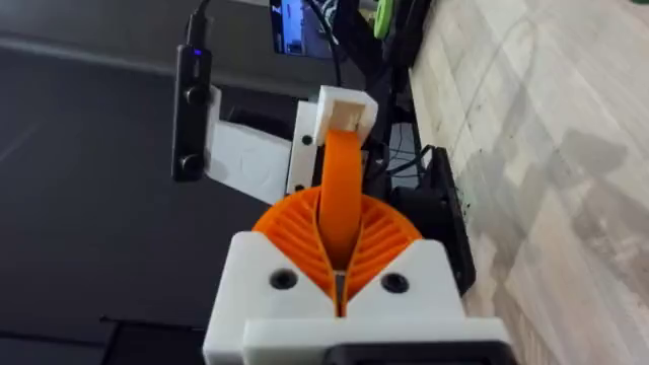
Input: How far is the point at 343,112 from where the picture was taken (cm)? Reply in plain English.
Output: That's 23.2 cm.
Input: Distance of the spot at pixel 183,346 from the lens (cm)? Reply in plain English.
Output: It's roughly 167.1 cm from the lens.
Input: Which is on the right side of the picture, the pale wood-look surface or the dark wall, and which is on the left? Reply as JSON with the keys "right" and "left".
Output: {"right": "pale wood-look surface", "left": "dark wall"}
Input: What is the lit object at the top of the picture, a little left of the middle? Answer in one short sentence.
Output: It looks like a screen that is switched on.
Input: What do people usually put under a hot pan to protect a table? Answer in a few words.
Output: A trivet or heat mat
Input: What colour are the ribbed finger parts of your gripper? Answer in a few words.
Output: Bright orange
